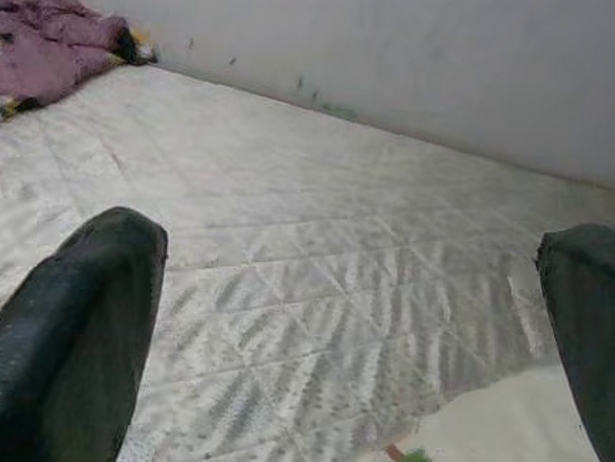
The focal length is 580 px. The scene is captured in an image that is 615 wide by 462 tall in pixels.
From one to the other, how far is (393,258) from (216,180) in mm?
337

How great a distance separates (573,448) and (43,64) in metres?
1.237

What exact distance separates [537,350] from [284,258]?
1.203 feet

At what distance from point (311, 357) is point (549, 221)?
676 mm

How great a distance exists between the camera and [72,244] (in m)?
0.080

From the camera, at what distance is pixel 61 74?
1225 mm

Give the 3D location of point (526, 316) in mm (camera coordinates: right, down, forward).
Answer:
(315, 123, 834)

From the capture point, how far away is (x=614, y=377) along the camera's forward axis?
8.0 cm

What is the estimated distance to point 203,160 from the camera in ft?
3.484

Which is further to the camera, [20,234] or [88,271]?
[20,234]

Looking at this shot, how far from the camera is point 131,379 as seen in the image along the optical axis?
87 mm

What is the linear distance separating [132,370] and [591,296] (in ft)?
0.228

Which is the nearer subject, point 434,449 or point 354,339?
point 434,449

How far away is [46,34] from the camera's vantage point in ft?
4.565

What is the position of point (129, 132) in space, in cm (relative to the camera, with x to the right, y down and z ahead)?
(-34.4, -19.1, 111.2)

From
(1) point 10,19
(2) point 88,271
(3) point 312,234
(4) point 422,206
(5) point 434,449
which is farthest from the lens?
(1) point 10,19

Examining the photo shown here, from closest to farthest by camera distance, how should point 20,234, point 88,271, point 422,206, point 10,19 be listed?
point 88,271 → point 20,234 → point 422,206 → point 10,19

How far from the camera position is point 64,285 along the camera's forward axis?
69 millimetres

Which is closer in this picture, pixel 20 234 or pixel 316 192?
pixel 20 234

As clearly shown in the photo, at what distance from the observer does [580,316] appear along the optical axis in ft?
0.295

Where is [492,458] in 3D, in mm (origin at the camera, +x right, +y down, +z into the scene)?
(133, 164, 419)

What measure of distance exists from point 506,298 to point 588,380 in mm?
820

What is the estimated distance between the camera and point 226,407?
22.93 inches
